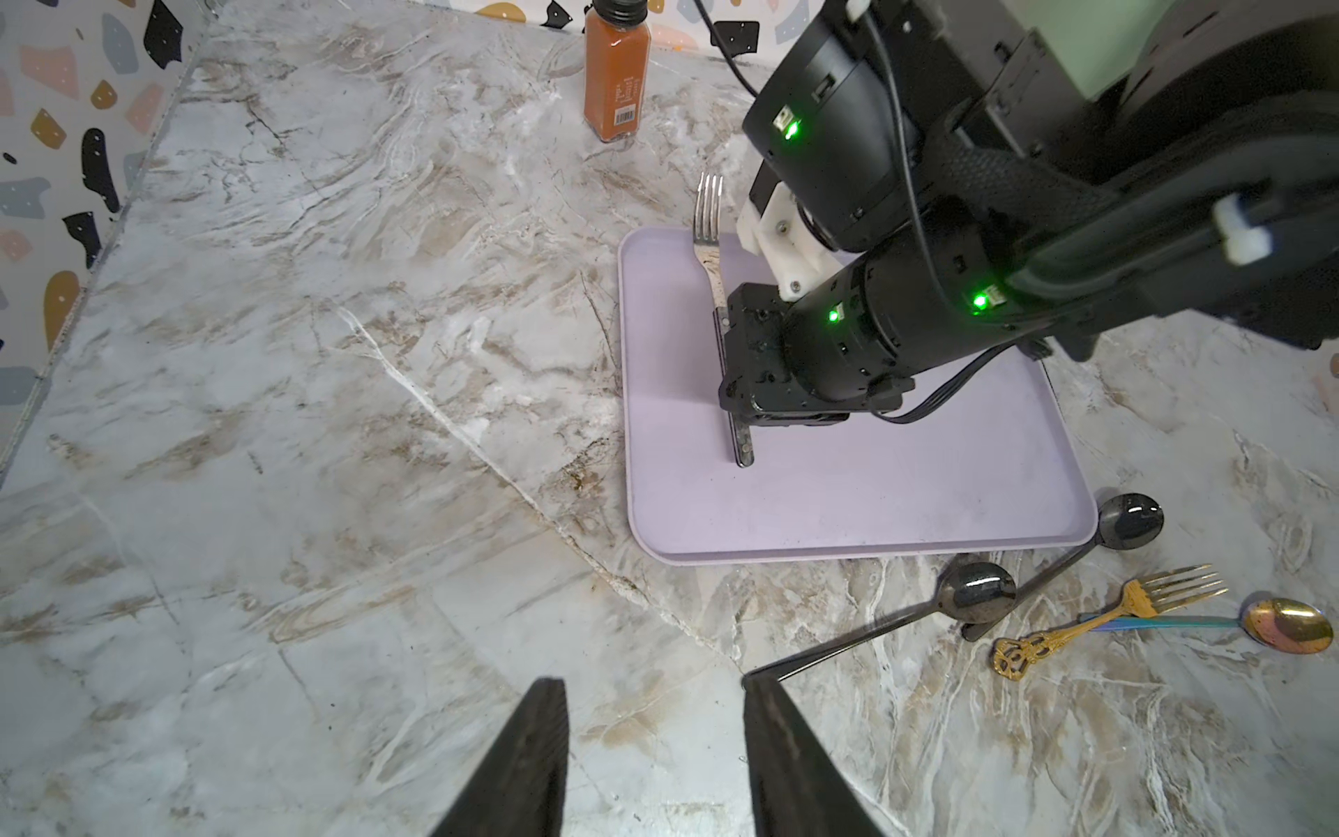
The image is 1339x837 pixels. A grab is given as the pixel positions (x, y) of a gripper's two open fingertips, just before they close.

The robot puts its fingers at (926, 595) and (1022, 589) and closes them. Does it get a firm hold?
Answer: Yes

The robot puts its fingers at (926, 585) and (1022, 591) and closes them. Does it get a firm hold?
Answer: Yes

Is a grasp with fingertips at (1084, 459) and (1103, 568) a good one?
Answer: No

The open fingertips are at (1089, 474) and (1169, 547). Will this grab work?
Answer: Yes

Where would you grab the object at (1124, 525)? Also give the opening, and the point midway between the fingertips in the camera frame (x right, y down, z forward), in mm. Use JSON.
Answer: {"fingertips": [[1117, 476], [1130, 568]], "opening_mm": 72, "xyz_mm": [372, 70, 378]}

